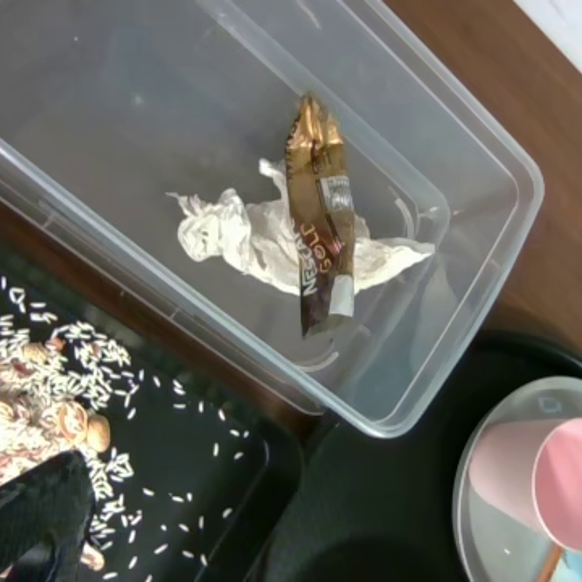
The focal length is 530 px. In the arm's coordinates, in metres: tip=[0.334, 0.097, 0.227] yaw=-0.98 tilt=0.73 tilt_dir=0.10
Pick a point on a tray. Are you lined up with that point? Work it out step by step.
Tray: pixel (214, 455)
Where the gripper would land if lowered vertically: (193, 412)
Offset right in the image ≈ 0.014 m
Offset up in the image ≈ -0.025 m
Image right, in the arm's axes = (cos(yaw), sin(yaw)) = (cos(-0.98), sin(-0.98)) = (0.557, -0.830)
Image up, in the arm's axes = (-sin(yaw), cos(yaw)) = (0.830, 0.557)
Move = offset right · image right + offset up · image up = 0.014 · (0.557, -0.830) + (-0.025) · (0.830, 0.557) = (-0.013, -0.026) m
Goal = tip + move = (0.334, 0.097) + (-0.013, -0.026) = (0.321, 0.071) m
Distance to move = √((-0.013)² + (-0.026)²) = 0.029 m
Lined up (within 0.02 m)? 0.029 ≥ 0.02, so no
